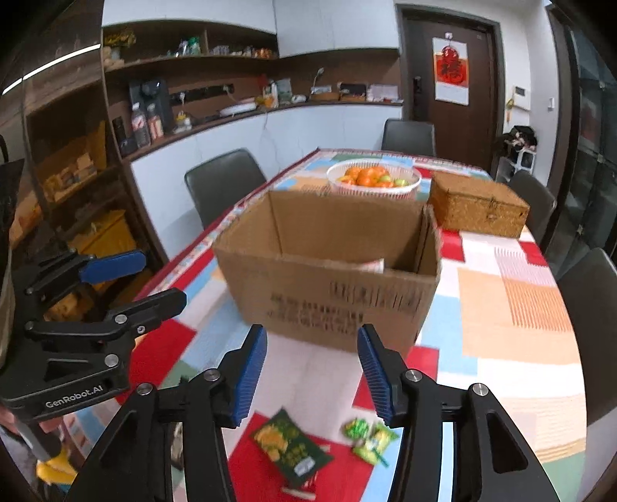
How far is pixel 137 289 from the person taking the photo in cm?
102.4

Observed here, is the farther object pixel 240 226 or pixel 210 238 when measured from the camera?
pixel 210 238

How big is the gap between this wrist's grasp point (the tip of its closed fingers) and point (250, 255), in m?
0.124

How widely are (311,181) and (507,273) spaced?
0.643 metres

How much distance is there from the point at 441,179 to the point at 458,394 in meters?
0.569

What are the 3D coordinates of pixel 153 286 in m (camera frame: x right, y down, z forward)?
(-0.341, 0.043, 0.429)

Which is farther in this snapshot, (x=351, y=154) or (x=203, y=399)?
(x=351, y=154)

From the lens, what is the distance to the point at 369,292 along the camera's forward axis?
0.203m

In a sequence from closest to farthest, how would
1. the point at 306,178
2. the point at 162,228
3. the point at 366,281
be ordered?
the point at 366,281 < the point at 306,178 < the point at 162,228

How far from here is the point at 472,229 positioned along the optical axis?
0.467 m

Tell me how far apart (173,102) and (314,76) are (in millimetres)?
1349

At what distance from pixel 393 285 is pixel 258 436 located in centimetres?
21.0

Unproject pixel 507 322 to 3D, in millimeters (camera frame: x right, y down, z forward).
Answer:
(319, 92, 282)

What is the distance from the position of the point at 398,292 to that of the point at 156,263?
1.280m

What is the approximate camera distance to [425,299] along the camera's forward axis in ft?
0.607

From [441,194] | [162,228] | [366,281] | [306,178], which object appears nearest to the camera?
[366,281]

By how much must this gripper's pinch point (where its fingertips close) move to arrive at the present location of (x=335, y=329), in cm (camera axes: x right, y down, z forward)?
(2.5, 3.5, 13.3)

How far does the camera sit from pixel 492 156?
1.617 meters

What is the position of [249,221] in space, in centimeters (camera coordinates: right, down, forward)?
(-8.5, -6.1, 31.2)

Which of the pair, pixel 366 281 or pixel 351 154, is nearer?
pixel 366 281

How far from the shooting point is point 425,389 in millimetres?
67

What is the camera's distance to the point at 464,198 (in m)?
0.431

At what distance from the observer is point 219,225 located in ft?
1.926

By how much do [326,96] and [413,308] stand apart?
2.140 metres

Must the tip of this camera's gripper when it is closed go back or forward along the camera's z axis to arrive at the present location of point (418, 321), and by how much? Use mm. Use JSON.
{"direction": "forward", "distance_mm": 78}

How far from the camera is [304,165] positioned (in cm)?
93.3

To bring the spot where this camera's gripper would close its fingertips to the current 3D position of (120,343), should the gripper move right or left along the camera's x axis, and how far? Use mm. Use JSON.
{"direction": "left", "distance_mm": 97}
